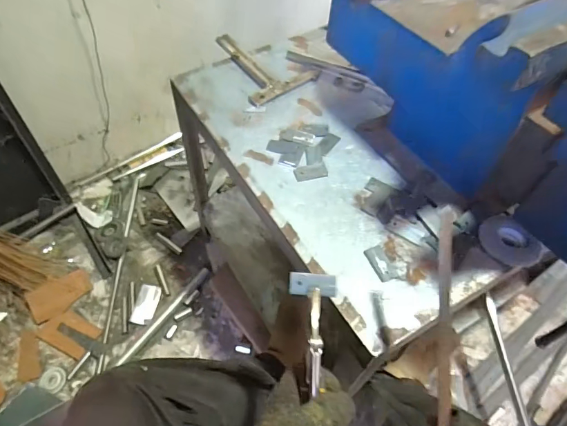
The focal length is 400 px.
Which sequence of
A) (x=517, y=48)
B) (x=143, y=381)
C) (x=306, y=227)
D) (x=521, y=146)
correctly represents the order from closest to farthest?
(x=517, y=48) < (x=143, y=381) < (x=521, y=146) < (x=306, y=227)

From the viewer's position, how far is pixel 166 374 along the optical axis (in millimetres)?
473

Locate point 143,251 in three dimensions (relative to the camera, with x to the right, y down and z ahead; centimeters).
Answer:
(-39.5, 10.9, 108.9)

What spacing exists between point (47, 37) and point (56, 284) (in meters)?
0.619

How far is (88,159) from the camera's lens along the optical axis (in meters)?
1.202

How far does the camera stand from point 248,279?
0.927 meters

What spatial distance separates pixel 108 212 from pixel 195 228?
27.5 cm

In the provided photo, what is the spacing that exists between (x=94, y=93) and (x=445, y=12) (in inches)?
35.86

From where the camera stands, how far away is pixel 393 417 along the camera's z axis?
646 mm

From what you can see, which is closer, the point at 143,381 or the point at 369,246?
the point at 143,381

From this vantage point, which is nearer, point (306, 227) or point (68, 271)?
point (306, 227)

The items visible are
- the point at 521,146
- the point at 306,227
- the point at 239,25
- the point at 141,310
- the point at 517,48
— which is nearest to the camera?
the point at 517,48

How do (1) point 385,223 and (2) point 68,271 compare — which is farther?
(2) point 68,271

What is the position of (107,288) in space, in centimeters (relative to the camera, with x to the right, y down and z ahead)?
(-47.1, 20.3, 102.1)

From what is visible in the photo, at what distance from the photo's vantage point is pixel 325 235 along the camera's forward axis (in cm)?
55.0

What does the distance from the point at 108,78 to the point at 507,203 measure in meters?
0.987

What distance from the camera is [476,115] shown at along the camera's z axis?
19.85 inches

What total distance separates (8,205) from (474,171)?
1117 mm

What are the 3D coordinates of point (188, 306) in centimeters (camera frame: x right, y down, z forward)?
(-24.5, 24.0, 100.5)

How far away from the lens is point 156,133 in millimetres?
1284

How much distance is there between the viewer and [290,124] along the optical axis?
2.190 feet

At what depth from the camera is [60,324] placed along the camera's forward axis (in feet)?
3.094

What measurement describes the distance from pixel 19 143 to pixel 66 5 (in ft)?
1.168
